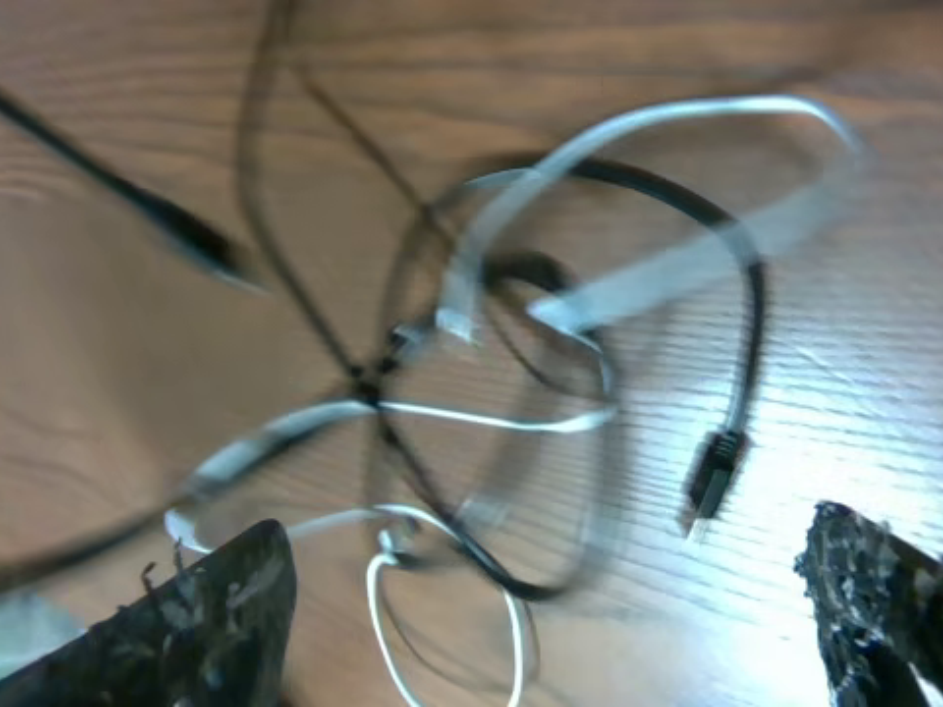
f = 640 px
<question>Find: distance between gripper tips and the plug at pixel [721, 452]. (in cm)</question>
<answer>roughly 13.6 centimetres</answer>
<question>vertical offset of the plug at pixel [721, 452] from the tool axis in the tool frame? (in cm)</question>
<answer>down by 4.9 centimetres</answer>
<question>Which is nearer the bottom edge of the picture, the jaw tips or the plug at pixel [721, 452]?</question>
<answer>the jaw tips</answer>
